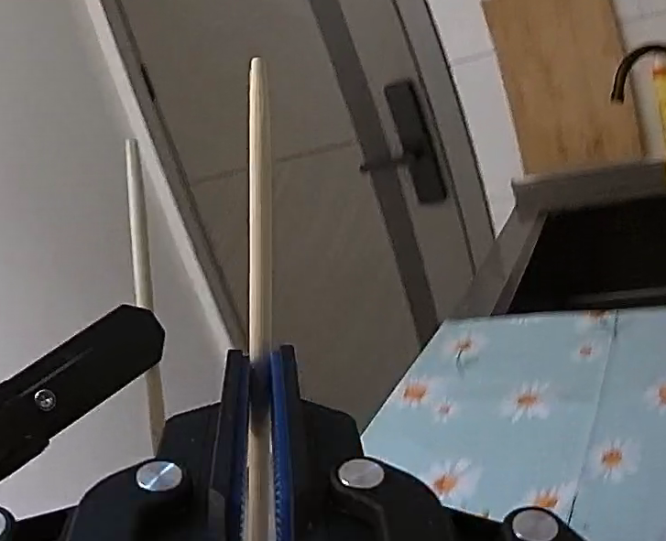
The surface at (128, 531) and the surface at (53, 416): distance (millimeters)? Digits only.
69
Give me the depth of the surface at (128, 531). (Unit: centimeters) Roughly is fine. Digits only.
7
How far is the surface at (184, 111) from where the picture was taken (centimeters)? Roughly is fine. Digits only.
150
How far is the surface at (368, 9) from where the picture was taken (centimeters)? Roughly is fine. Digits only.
112
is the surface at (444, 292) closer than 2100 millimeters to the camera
yes
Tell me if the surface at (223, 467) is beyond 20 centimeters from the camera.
no
